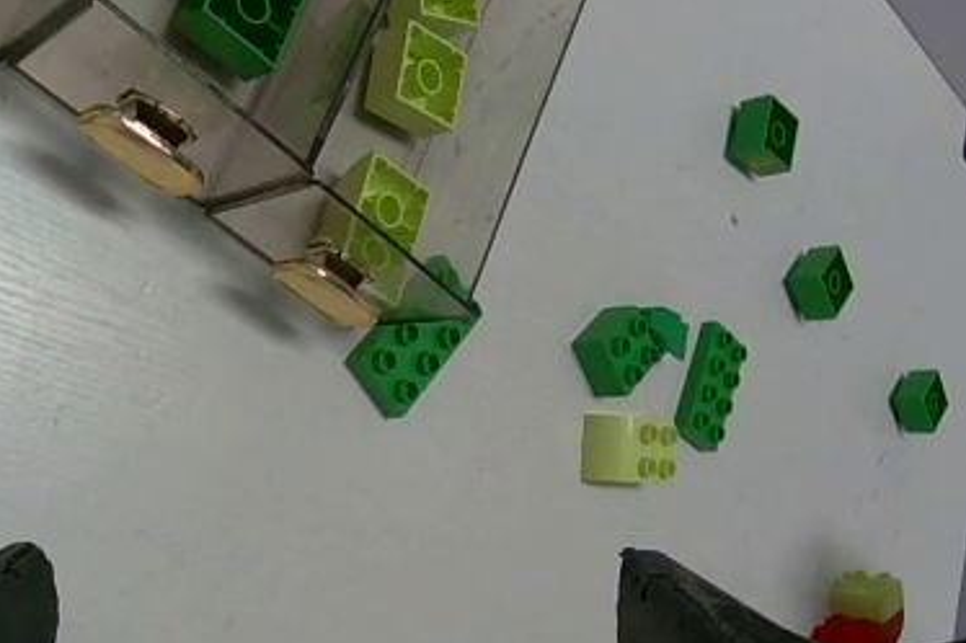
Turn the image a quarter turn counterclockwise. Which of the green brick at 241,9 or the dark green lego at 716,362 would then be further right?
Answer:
the dark green lego
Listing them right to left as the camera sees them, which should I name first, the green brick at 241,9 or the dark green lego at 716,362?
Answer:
the dark green lego
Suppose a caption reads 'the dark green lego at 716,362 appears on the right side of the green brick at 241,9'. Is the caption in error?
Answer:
no
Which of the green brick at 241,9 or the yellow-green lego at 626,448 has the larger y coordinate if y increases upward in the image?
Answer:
the green brick
